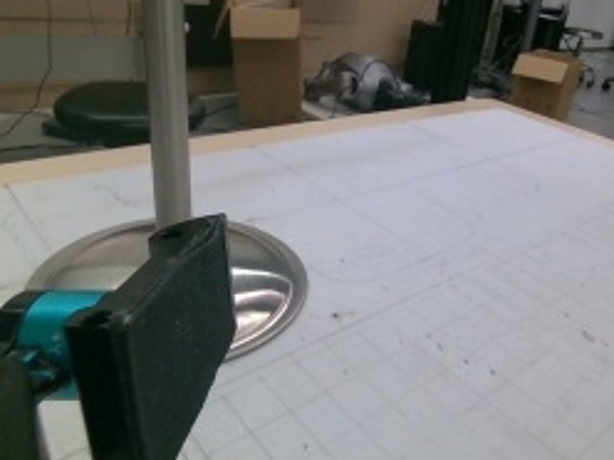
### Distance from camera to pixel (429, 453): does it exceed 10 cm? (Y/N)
Y

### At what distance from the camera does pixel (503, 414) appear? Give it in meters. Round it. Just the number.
0.24

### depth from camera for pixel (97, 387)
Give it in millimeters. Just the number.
68

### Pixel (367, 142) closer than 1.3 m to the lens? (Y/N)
Y

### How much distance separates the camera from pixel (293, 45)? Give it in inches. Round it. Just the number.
90

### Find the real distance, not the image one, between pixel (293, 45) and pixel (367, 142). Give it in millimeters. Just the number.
1849

